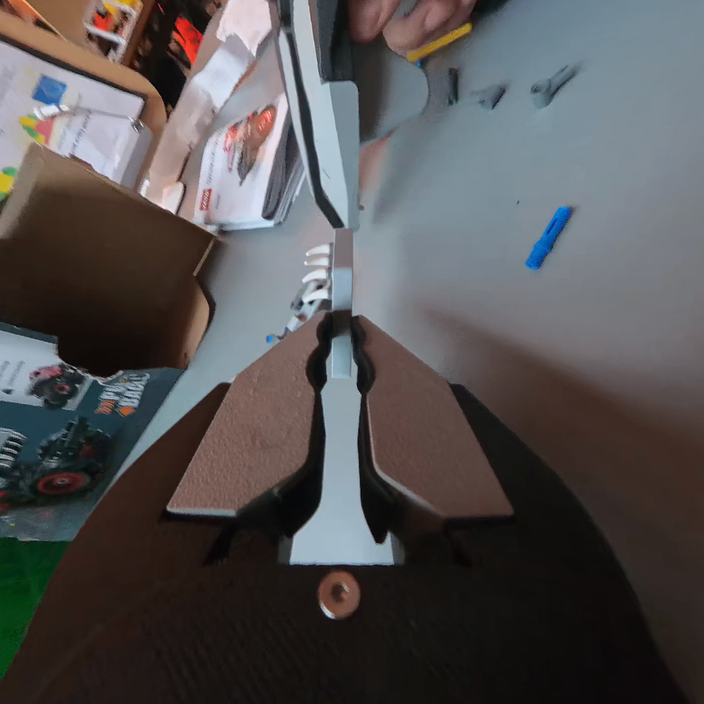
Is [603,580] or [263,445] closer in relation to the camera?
[603,580]

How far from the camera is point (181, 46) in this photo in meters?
1.754

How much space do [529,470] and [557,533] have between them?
0.013 m

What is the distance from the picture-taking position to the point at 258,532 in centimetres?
6.1

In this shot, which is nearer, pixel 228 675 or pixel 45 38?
pixel 228 675

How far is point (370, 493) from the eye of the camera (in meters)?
0.076

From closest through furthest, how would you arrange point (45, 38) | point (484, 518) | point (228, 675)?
1. point (228, 675)
2. point (484, 518)
3. point (45, 38)

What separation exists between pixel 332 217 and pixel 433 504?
179 mm

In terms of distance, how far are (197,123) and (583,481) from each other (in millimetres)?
549

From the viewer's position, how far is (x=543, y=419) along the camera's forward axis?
0.119 m

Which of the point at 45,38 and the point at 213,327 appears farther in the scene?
the point at 45,38

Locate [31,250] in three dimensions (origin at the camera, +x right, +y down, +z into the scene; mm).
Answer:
(-248, -78, 264)

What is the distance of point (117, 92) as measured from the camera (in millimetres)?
369

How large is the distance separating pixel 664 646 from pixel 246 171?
33.1cm

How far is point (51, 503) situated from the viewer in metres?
0.304

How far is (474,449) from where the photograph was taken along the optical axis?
0.253 feet

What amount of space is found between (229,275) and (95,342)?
154mm

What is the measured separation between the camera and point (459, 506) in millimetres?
66

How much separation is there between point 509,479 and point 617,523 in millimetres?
57

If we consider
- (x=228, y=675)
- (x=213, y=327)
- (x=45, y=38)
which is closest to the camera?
(x=228, y=675)

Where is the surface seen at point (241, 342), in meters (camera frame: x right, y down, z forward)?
(-0.081, -0.007, 0.253)

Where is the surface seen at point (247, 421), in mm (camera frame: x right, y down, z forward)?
(-25, 17, 83)

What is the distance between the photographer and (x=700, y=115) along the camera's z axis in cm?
11.6
